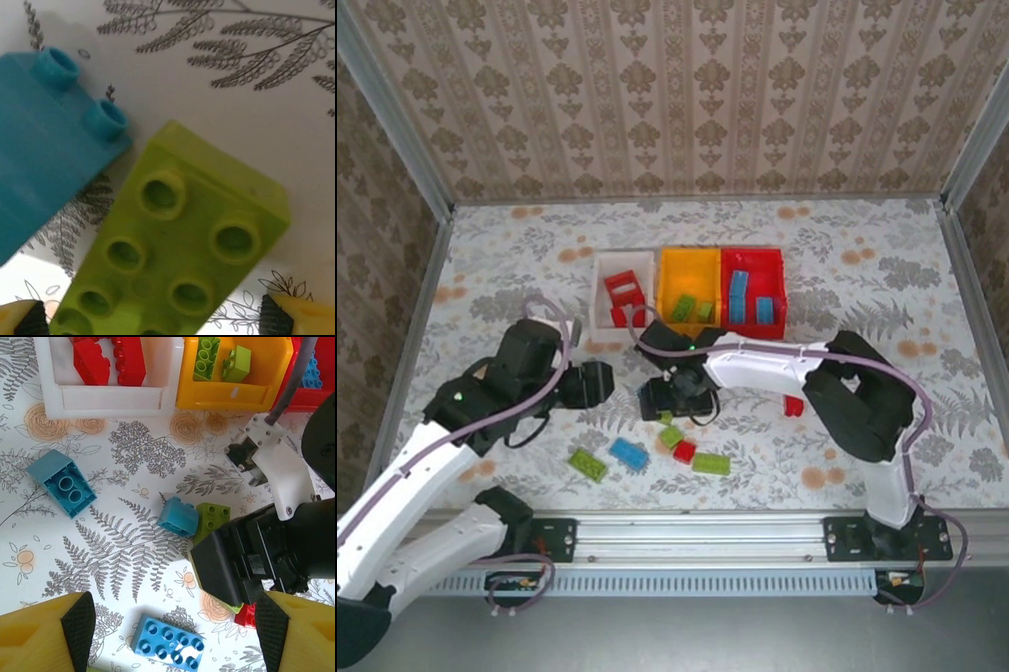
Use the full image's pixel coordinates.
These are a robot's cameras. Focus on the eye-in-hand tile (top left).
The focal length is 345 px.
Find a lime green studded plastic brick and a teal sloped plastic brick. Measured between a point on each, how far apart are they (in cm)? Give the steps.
Lime green studded plastic brick: pixel (169, 270), depth ~ 7.4 cm
Teal sloped plastic brick: pixel (6, 147), depth ~ 6.6 cm
Gap across the image ~ 4.1 cm
Depth gap = 7.4 - 6.6 = 0.8 cm
Straight-line distance = sqrt(gap across the image**2 + depth gap**2) = sqrt(4.1**2 + 0.8**2) = 4.2 cm
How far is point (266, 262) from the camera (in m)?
0.09
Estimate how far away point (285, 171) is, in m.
0.08
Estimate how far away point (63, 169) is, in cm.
6.8
